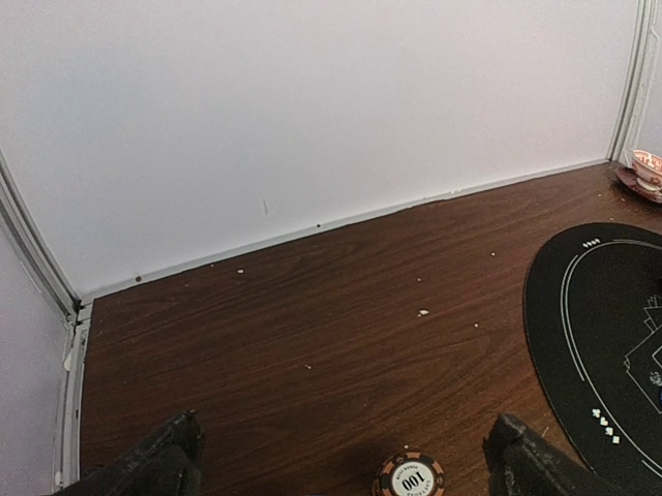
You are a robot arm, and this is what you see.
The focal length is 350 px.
(1) Tell me the distance from the viewpoint to point (182, 479). [inches] Number only.
Solution: 3.1
(2) Tell which is farther away: the wooden table at pixel (310, 310) or point (163, 466).
Solution: wooden table at pixel (310, 310)
(3) the depth at point (600, 160)? [inches] Number only.
Solution: 26.1
(4) Quick one: depth of point (232, 374)? [inches] Number only.
Solution: 11.5
(5) Estimate the true distance between point (342, 177) and the wooden table at pixel (310, 310). [inches] Number only.
Solution: 7.7
